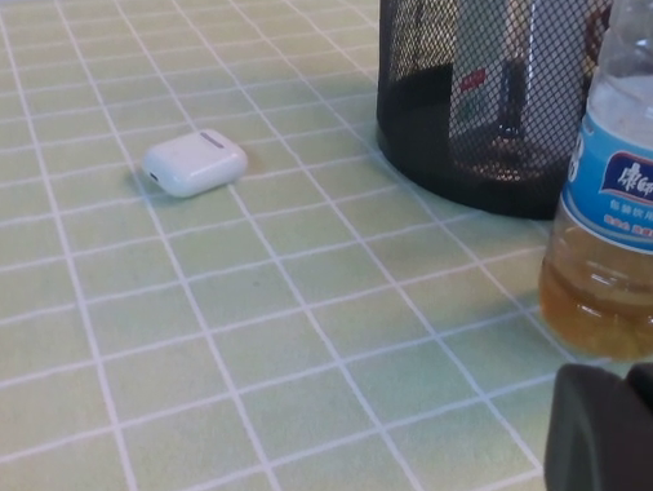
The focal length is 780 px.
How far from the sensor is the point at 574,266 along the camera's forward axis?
0.34m

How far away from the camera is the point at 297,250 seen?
408 mm

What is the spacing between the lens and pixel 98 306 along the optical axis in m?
0.37

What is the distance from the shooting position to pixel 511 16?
394 millimetres

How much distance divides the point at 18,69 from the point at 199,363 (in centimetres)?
34.1

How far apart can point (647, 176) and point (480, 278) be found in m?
0.12

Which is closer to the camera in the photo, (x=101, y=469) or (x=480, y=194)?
(x=101, y=469)

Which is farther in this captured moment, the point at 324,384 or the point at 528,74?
the point at 528,74

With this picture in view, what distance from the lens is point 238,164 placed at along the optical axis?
1.475ft

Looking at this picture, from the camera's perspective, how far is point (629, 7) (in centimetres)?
27.8

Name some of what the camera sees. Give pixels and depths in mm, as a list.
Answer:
- small white rounded case [195,163]: 437 mm
- wastebasket [491,79]: 416 mm

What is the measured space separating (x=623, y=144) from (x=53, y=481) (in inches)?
9.63

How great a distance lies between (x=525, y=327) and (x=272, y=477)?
14.3cm

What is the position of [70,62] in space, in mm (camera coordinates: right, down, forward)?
(-192, -137, 587)

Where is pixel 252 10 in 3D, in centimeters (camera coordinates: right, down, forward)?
(-6.5, -20.5, 68.8)

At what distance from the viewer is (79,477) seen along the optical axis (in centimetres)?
29.1

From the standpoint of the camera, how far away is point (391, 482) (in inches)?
11.54

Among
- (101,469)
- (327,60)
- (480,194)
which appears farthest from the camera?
(327,60)
